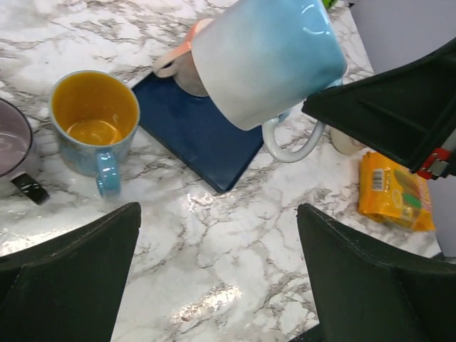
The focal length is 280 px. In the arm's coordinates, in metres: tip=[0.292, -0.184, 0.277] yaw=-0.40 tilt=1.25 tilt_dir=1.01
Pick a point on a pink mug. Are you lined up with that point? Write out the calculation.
Pink mug: at (176, 63)
Going straight down, the gripper lands at: (137, 247)
Gap right in the picture ≈ 0.020 m
Gap up in the picture ≈ 0.271 m
Picture right, in the arm's axes = (cos(yaw), sin(yaw)) = (cos(-0.40), sin(-0.40)) = (0.921, -0.389)
Picture up, in the arm's axes = (-sin(yaw), cos(yaw)) = (0.389, 0.921)
Move = gap right × picture right + gap up × picture up = 0.020 × (0.921, -0.389) + 0.271 × (0.389, 0.921) = (0.124, 0.242) m
Target = tip + move = (0.292, -0.184) + (0.124, 0.242) = (0.416, 0.058) m
Distance to move = √(0.124² + 0.242²) = 0.272 m
Lined up (within 0.02 m)? 0.272 ≥ 0.02, so no
